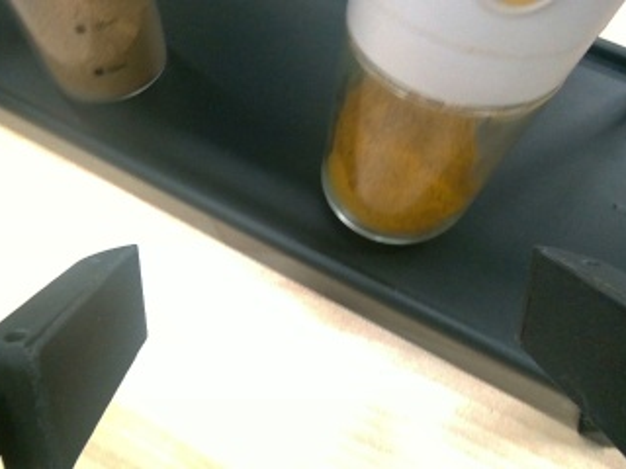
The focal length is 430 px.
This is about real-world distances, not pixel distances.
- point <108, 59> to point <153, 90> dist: 2.5cm.
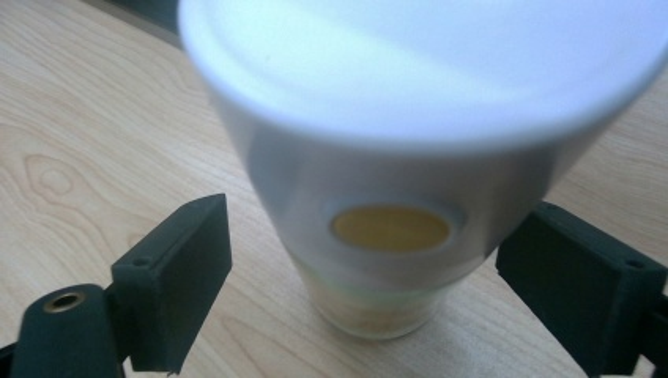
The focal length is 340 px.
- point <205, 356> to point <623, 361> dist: 13.4cm.
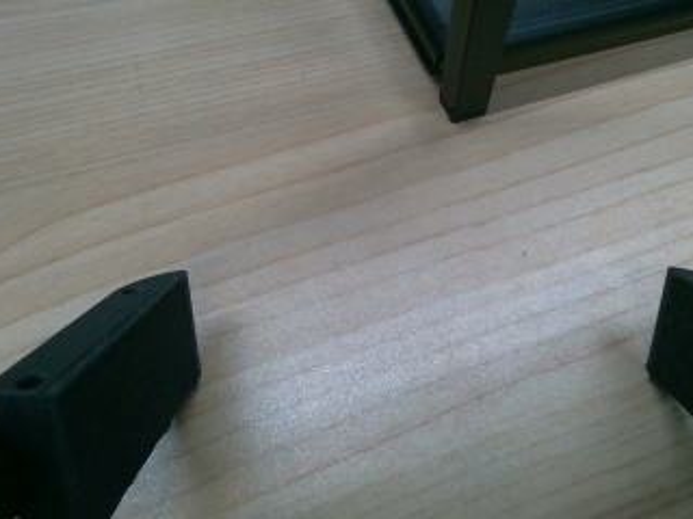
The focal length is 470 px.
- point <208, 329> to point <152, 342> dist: 2.4cm.
